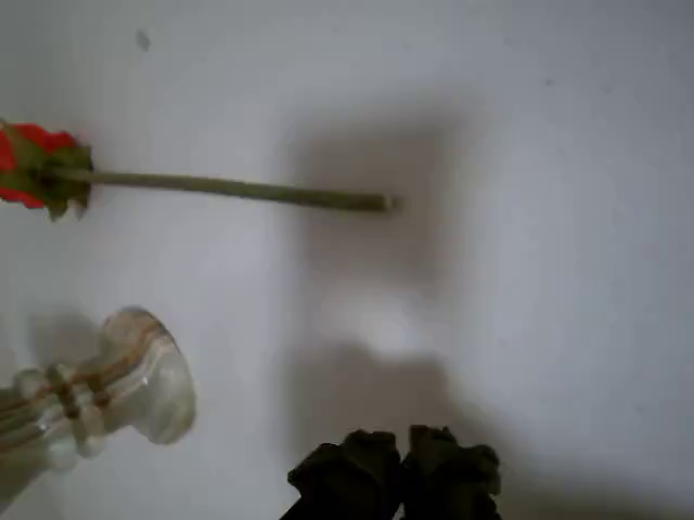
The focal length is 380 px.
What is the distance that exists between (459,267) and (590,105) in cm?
4.1

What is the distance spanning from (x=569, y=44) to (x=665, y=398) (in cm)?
7.4

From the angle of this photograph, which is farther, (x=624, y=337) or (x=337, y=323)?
(x=337, y=323)

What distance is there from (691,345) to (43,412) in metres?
0.180

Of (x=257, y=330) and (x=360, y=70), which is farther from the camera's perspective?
(x=257, y=330)

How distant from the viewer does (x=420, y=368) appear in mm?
105

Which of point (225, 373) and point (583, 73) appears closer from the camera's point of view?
point (583, 73)

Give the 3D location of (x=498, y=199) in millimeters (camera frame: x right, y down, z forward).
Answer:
(41, -19, 85)

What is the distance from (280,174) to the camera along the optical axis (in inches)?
4.60

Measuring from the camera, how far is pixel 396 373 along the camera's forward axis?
0.356 feet

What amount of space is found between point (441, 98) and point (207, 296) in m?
0.107

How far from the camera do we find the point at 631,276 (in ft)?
0.248

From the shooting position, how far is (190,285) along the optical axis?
154 millimetres

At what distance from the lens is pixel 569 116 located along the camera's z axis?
0.248 feet

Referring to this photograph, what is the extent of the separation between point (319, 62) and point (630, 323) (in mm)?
96

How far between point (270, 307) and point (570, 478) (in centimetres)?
9.5

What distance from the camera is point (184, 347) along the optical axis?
0.545ft

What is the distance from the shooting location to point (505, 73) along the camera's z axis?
79 mm

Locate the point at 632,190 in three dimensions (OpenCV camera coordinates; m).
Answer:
(0.061, -0.018, 0.073)

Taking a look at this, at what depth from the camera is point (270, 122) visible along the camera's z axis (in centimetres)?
11.4

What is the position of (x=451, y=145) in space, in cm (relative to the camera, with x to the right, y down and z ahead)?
(3.1, -3.2, 8.7)
